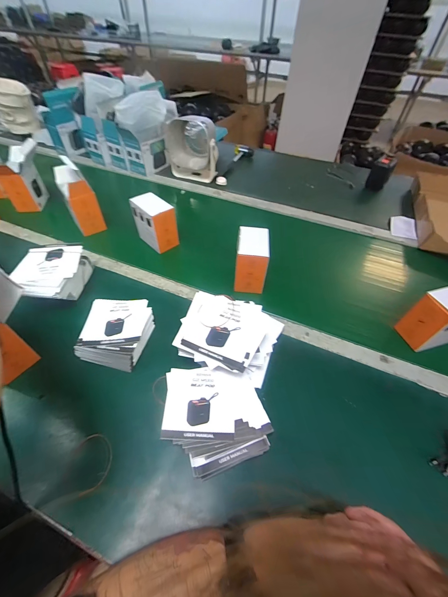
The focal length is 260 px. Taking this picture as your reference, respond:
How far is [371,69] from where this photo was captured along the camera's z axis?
194.0 centimetres

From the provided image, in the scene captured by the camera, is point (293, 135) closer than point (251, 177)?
No

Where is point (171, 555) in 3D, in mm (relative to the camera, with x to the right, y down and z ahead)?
(-54, 269, 268)

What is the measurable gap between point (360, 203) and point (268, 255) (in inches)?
22.43

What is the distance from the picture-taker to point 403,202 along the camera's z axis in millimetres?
881

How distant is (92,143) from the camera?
0.925 meters

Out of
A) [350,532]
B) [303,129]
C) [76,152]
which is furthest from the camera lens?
[303,129]

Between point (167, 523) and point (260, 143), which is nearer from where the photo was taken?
point (167, 523)

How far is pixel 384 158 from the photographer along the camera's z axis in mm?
862

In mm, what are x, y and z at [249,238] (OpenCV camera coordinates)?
(54, -128, 546)

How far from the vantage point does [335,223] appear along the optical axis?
2.508ft

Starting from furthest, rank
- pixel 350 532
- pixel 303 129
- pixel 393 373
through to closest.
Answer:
pixel 303 129, pixel 393 373, pixel 350 532

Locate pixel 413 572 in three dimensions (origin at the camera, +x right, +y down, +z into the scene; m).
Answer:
(0.179, 0.258, 0.242)

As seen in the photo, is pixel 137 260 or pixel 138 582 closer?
pixel 138 582

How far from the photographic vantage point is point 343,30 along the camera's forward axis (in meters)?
1.625

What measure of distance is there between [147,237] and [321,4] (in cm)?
198.6

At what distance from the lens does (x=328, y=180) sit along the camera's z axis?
35.52 inches

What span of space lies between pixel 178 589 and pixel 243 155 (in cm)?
116.0

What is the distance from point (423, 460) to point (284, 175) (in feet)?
3.268

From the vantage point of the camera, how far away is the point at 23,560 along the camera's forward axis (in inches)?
17.48

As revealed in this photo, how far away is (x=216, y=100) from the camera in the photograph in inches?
80.52

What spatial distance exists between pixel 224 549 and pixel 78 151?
1262 millimetres

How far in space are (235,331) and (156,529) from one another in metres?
0.278
